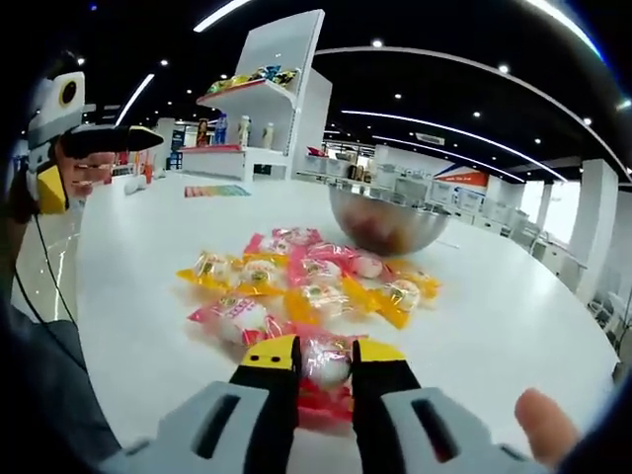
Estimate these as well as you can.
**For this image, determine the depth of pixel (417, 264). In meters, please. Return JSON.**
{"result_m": 0.303}

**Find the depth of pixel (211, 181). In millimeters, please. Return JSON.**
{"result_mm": 810}

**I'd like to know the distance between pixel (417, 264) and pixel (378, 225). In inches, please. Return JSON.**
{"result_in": 4.4}

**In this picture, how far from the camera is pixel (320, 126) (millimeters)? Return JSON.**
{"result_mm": 3325}

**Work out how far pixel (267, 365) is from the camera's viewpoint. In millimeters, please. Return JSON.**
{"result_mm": 69}

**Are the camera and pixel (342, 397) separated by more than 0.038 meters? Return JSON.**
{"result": true}

